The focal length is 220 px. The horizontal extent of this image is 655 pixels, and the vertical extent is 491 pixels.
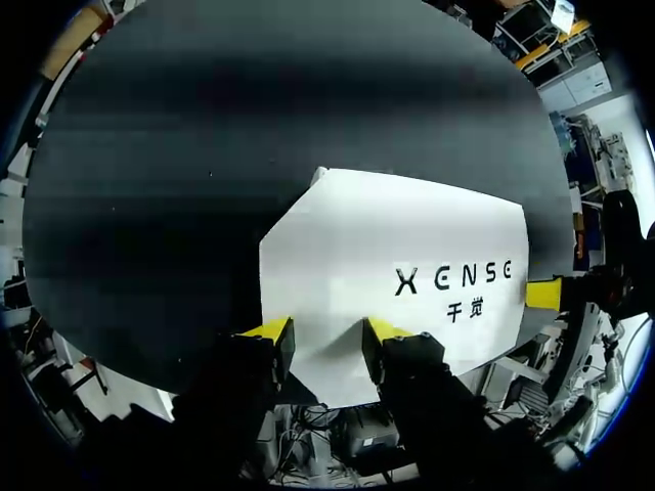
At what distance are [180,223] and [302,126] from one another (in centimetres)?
11.3

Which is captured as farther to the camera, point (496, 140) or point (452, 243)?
point (496, 140)

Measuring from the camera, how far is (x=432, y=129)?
6.69 inches

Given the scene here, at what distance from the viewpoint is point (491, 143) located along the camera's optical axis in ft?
0.629

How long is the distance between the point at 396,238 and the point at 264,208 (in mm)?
86

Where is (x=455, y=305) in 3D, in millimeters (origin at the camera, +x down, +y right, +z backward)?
(41, 81, -116)

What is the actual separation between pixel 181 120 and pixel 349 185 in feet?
0.492

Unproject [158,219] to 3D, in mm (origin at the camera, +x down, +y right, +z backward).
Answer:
(-15, -125, -121)

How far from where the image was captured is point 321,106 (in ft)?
0.489

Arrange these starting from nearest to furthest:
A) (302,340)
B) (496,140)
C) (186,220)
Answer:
(302,340) < (186,220) < (496,140)

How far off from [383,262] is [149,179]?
177 mm

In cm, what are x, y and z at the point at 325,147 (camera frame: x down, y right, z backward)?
(-6.8, -0.2, -14.8)

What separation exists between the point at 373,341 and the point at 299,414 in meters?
0.973

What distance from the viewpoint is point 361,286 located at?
10.7 centimetres

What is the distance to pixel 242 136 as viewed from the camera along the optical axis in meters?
0.136

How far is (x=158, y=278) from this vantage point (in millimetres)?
119

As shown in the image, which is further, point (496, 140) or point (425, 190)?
point (496, 140)

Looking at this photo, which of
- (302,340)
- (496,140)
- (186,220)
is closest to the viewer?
(302,340)

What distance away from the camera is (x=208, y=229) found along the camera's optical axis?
0.130 m

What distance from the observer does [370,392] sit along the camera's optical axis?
0.346 feet

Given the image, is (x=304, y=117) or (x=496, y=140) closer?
(x=304, y=117)

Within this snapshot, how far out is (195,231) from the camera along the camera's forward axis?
0.128 m

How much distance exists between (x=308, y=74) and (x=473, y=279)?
0.685 ft
